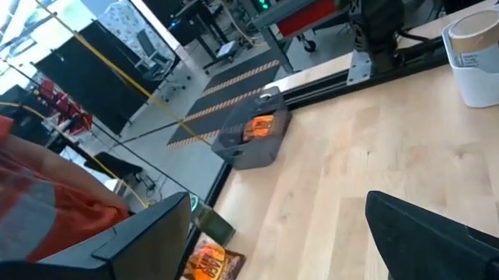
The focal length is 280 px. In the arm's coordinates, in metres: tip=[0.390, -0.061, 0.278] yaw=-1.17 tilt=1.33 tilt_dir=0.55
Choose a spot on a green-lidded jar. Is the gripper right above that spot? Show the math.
Green-lidded jar: at (207, 220)
Where the gripper would land: below the picture
Offset right in the picture ≈ -0.232 m
Offset up in the picture ≈ 0.263 m
Picture right, in the arm's axes = (cos(yaw), sin(yaw)) = (cos(-1.17), sin(-1.17)) = (0.390, -0.921)
Picture up, in the arm's axes = (-sin(yaw), cos(yaw)) = (0.921, 0.390)
Move = offset right * picture right + offset up * picture up = -0.232 * (0.390, -0.921) + 0.263 * (0.921, 0.390) = (0.152, 0.316) m
New position = tip + move = (0.390, -0.061) + (0.152, 0.316) = (0.542, 0.255) m
Length of the move = sqrt(0.152^2 + 0.316^2) = 0.351 m
Lined up (within 0.02 m)? 0.351 >= 0.02, so no
